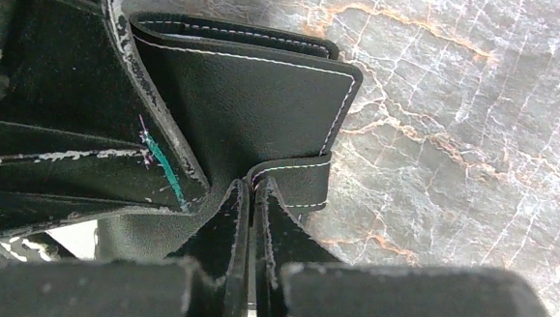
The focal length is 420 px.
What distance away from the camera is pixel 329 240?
17.7cm

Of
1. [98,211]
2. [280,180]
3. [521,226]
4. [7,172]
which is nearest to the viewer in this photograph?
[7,172]

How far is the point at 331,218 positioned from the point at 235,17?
90mm

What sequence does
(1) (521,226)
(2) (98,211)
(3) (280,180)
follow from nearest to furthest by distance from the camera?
(2) (98,211) < (3) (280,180) < (1) (521,226)

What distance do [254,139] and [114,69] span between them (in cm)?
5.5

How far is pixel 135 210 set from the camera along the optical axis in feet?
0.426

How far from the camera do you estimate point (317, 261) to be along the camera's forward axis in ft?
0.265

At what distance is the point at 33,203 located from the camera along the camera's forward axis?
0.108 m

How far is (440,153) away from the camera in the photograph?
0.171 metres

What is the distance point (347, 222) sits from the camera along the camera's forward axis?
0.576ft

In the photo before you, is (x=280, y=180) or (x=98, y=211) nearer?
(x=98, y=211)

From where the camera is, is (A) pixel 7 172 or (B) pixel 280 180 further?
(B) pixel 280 180

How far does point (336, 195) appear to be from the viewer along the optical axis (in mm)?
173

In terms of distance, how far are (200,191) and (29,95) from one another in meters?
0.063

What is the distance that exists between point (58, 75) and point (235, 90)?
5.0cm

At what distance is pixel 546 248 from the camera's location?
0.179 metres

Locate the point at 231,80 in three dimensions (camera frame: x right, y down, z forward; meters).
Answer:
(-0.014, -0.023, 0.123)

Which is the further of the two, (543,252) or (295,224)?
(543,252)

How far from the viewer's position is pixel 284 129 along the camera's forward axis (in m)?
0.142

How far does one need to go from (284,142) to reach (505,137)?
9.1 centimetres

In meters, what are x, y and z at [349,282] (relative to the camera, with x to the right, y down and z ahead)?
(0.005, 0.010, 0.034)

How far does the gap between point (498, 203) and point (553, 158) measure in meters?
0.027

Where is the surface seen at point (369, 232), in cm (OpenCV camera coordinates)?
(3.7, 3.0, 17.7)
